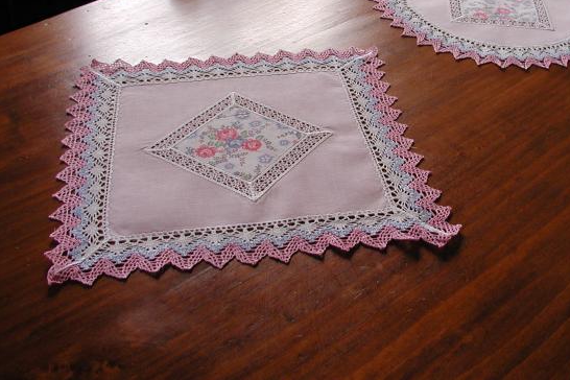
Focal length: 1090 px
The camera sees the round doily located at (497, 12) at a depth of 1289 millimetres.
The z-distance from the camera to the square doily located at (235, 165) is 1013 millimetres.
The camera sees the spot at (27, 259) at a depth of 912 millimetres.
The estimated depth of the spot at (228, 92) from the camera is 1105 millimetres.
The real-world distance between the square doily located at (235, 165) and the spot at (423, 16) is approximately 360 millimetres.
